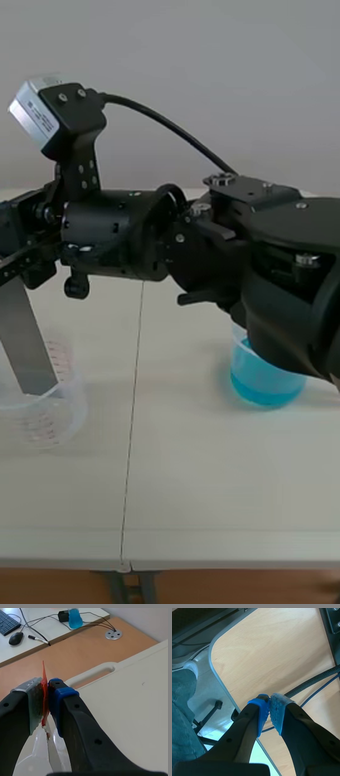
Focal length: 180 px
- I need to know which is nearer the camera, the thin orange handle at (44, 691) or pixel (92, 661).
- The thin orange handle at (44, 691).
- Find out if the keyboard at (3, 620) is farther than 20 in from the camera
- Yes.
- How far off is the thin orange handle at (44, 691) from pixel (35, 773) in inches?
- 5.0 in.
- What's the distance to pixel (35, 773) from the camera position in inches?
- 8.1 in.
